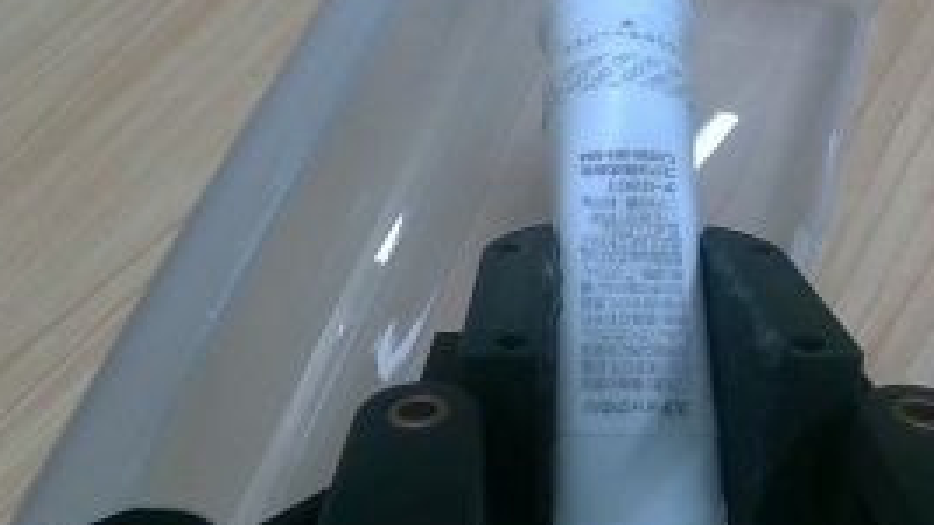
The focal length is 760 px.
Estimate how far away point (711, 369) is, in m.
0.091
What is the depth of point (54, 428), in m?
0.152
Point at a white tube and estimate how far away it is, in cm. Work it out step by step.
Location: (620, 253)
Edges: (560, 267), (696, 265)
Apparent size = √((696 − 560)² + (267 − 265)²) = 136 px
Physical size ≈ 1.7 cm
Depth = focal length × physical size / apparent size = 760 × 1.7 / 136 = 9.5 cm
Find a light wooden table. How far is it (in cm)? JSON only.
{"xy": [26, 113], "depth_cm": 19.5}
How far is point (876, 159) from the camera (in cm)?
15.3
